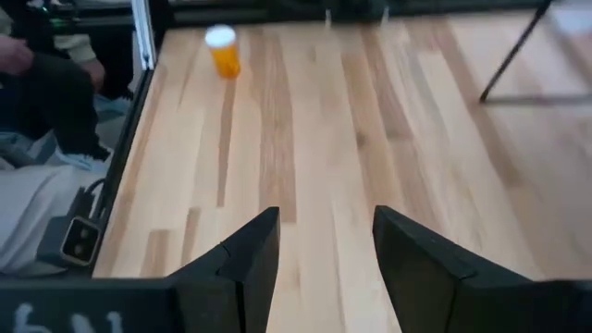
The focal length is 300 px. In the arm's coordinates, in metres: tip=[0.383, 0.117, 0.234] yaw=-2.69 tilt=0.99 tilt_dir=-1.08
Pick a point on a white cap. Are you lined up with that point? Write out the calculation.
White cap: pixel (220, 35)
Where the gripper would land if it went straight down: (325, 324)
Gap right in the picture: about -0.140 m
Gap up in the picture: about 0.376 m
Picture right, in the arm's axes = (cos(yaw), sin(yaw)) = (cos(-2.69), sin(-2.69)) = (-0.900, -0.436)
Picture up, in the arm's axes = (-sin(yaw), cos(yaw)) = (0.436, -0.900)
Move = gap right * picture right + gap up * picture up = -0.140 * (-0.900, -0.436) + 0.376 * (0.436, -0.900) = (0.290, -0.277) m
New position = tip + move = (0.383, 0.117) + (0.290, -0.277) = (0.673, -0.160) m
Length of the move = sqrt(0.290^2 + (-0.277)^2) = 0.401 m
Lined up (within 0.02 m)? 0.401 >= 0.02, so no
